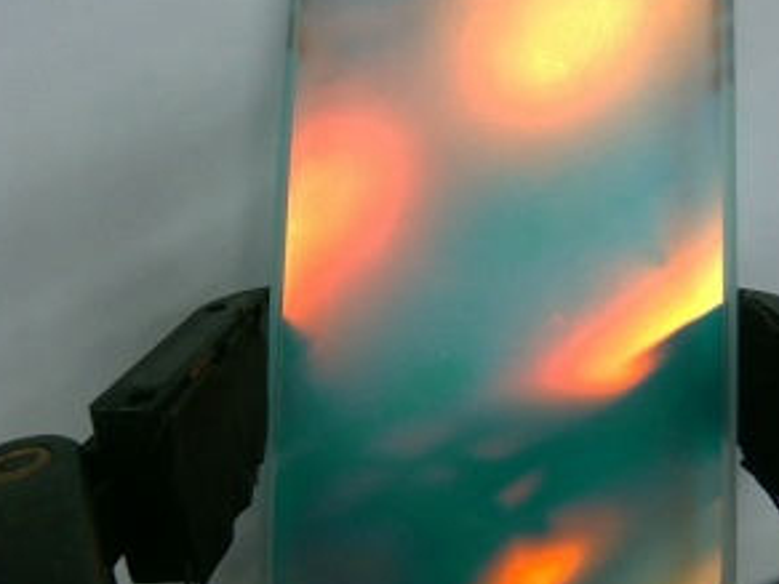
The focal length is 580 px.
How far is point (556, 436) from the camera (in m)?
0.081
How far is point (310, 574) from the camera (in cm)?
8.1
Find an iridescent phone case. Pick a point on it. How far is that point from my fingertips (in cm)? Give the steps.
Where the fingertips would meet: pixel (495, 343), depth ~ 11.4 cm
Iridescent phone case: pixel (497, 476), depth ~ 8.1 cm
Ahead = object depth - fingertip depth = 8.1 - 11.4 = -3.3 cm
Right of the fingertips ~ -0.2 cm
Down from the fingertips ~ 1.6 cm
Straight-line distance = sqrt(ahead**2 + right**2 + down**2) = sqrt((-3.3)**2 + (-0.2)**2 + 1.6**2) = 3.7 cm
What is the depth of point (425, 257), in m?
0.082
